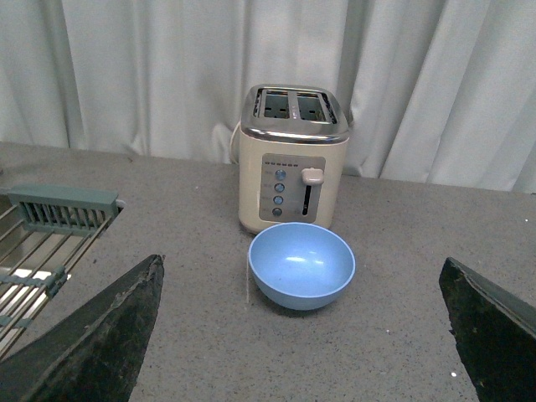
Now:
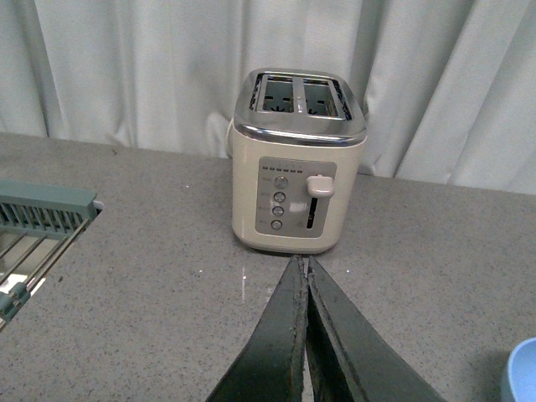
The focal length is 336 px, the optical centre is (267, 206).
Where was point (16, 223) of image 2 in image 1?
[45, 222]
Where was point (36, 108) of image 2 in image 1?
[60, 122]
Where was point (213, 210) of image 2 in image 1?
[220, 206]
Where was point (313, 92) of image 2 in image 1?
[305, 103]
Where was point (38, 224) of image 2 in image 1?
[65, 222]
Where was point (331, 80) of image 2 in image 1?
[320, 93]
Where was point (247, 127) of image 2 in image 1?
[252, 130]
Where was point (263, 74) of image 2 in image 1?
[262, 89]
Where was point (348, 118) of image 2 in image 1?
[334, 122]
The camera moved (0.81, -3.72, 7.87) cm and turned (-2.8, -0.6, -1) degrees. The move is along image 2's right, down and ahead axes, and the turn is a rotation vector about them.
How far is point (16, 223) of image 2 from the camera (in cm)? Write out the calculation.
In image 1: (45, 222)
Lens distortion: small
Corrected for the turn = (45, 222) rotated by (2.8, 0.6, 1) degrees = (50, 202)
Parallax in x = 50 - 16 = 34 px
Pixels from centre = 50 - 267 = -217 px
Depth = (focal length * move right - pixels from centre * move ahead) / parallax = (336 * 0.81 - (-217) * 7.87) / 34 = (272.16 - (-1707.79)) / 34 = 1979.95 / 34 = 58.2 cm
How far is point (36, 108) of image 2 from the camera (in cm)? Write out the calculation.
In image 1: (60, 122)
Lens distortion: small
Corrected for the turn = (60, 122) rotated by (2.8, 0.6, 1) degrees = (64, 101)
Parallax in x = 64 - 36 = 28 px
Pixels from centre = 64 - 267 = -203 px
Depth = (focal length * move right - pixels from centre * move ahead) / parallax = (336 * 0.81 - (-203) * 7.87) / 28 = (272.16 - (-1597.61)) / 28 = 1869.77 / 28 = 66.8 cm
